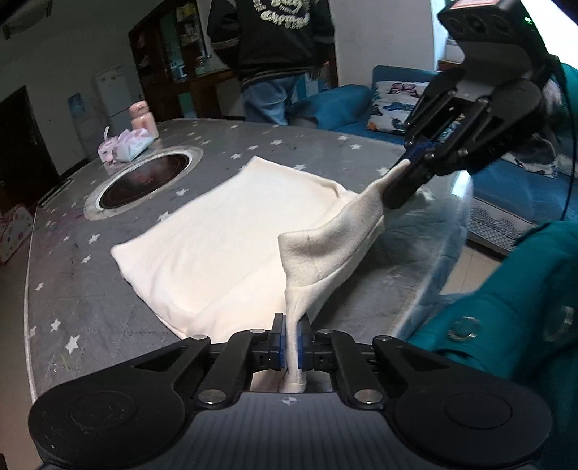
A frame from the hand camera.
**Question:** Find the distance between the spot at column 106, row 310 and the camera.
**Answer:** 25.5cm

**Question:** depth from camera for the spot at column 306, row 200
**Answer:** 33.8cm

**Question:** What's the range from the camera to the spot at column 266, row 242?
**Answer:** 29.2cm

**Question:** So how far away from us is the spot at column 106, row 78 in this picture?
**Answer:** 276.9cm

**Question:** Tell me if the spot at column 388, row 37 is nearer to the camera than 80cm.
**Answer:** nope

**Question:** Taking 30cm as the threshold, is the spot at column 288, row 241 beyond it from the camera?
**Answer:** nope

